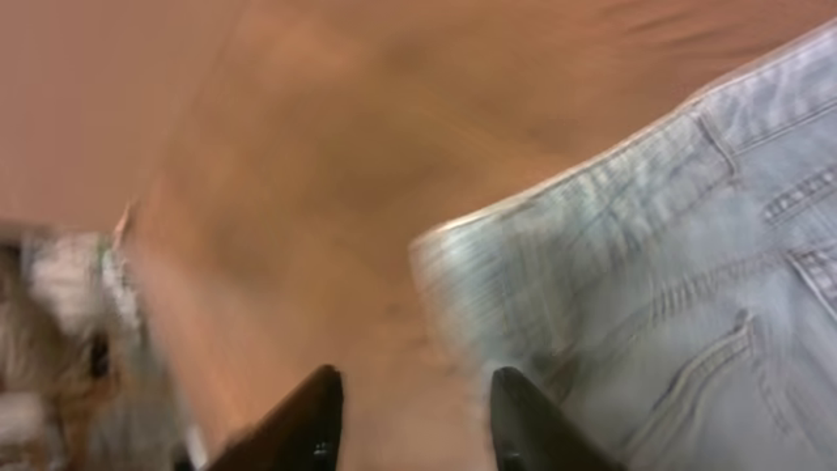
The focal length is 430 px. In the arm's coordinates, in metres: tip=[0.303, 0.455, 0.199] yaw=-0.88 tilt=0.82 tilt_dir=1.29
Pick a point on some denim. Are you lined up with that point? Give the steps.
Denim: at (637, 281)
Spot straight below the gripper: (576, 353)
Error right in the image ≈ 0.036 m
Error up in the image ≈ 0.040 m
Image right, in the arm's axes = (cos(yaw), sin(yaw)) = (cos(-0.88), sin(-0.88)) = (0.637, -0.771)
Image up, in the arm's axes = (-sin(yaw), cos(yaw)) = (0.771, 0.637)
Move = error right × image right + error up × image up = 0.036 × (0.637, -0.771) + 0.040 × (0.771, 0.637) = (0.054, -0.002) m
Target = tip + move = (0.303, 0.455) + (0.054, -0.002) = (0.357, 0.453) m
Length of the move = √(0.054² + (-0.002)²) = 0.054 m
Lined up (within 0.02 m)? 0.054 ≥ 0.02, so no
